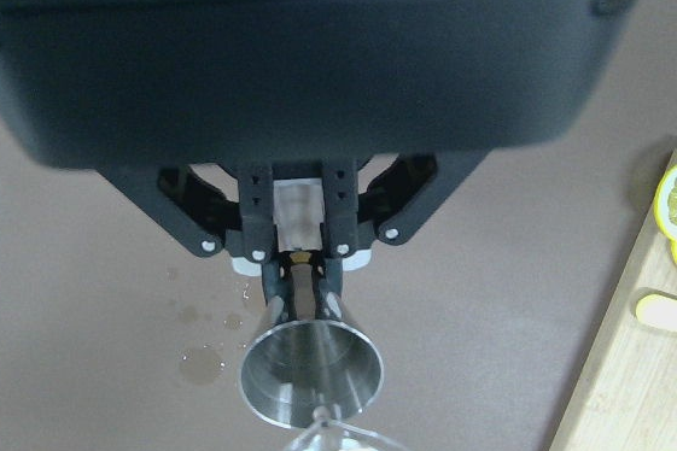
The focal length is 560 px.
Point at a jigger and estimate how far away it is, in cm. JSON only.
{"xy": [310, 372], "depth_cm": 21.4}
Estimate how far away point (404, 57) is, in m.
0.078
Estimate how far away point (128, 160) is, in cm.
8.8
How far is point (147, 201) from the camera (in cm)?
19.7
